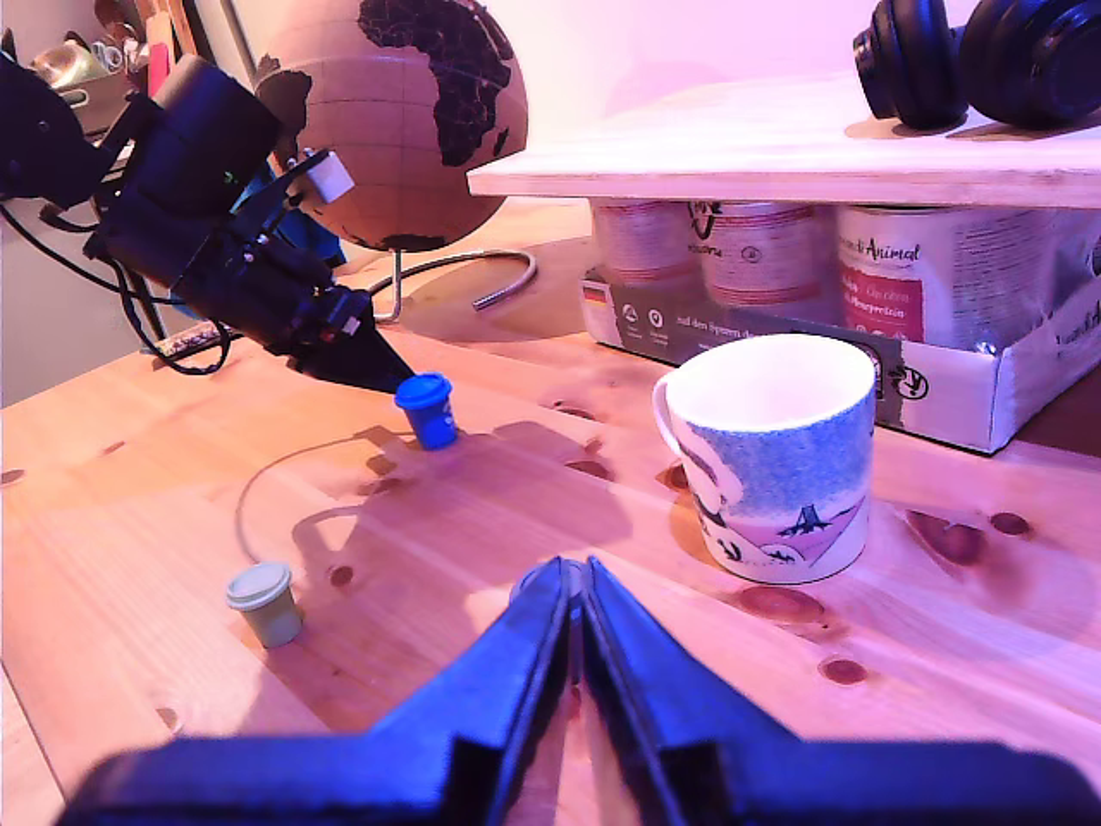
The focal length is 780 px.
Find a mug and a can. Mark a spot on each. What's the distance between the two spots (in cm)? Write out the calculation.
Mug: pixel (793, 456), depth ~ 32.2 cm
Can: pixel (950, 276), depth ~ 41.2 cm
Gap in the image plane ~ 14.1 cm
Depth gap = 41.2 - 32.2 = 9.0 cm
Distance = sqrt(gap in the image plane**2 + depth gap**2) = sqrt(14.1**2 + 9.0**2) = 16.7 cm
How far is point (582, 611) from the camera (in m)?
0.113
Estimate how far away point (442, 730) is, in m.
0.079
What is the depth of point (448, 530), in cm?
43.8
